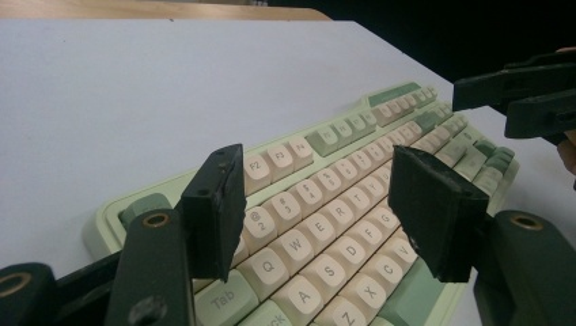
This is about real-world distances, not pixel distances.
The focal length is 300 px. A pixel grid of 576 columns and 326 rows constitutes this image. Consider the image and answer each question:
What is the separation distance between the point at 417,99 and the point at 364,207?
7.22 inches

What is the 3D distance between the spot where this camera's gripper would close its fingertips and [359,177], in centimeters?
9.1

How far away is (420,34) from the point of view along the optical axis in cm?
71.3

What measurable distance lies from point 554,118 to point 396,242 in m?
0.117

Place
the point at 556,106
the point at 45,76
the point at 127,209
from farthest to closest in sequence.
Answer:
the point at 45,76
the point at 556,106
the point at 127,209

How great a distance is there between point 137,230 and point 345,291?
0.103 meters

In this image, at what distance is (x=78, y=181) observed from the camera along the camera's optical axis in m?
0.162

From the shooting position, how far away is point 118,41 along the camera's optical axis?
27.4 cm

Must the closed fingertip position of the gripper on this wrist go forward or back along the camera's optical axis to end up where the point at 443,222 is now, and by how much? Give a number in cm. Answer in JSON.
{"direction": "back", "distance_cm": 4.0}

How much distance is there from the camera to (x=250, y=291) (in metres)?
0.117

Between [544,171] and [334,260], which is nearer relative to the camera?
[334,260]

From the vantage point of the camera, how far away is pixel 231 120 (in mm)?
244

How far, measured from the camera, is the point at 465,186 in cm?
7.0

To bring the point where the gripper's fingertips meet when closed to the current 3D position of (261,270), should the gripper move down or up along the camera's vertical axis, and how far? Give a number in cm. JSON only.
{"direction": "down", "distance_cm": 4.4}

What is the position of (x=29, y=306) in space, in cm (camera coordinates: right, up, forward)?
(-4.1, -2.3, 4.7)

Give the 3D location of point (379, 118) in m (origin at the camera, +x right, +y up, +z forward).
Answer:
(0.079, 0.039, 0.256)

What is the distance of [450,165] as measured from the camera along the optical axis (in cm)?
24.7

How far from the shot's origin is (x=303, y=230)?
149 millimetres

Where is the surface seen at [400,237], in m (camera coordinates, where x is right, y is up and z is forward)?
(0.065, -0.043, 0.172)

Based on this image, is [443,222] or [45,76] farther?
[45,76]

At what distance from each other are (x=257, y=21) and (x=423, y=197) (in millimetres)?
420

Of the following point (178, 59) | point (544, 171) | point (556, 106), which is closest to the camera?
point (556, 106)

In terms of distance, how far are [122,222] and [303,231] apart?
0.082 meters

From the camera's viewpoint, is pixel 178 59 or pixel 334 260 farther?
pixel 178 59

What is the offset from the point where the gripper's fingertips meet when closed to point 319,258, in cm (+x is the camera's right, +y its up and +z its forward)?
(0.5, -4.4, 3.0)

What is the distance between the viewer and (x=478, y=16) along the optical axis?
62.9cm

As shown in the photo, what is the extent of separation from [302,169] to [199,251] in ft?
0.385
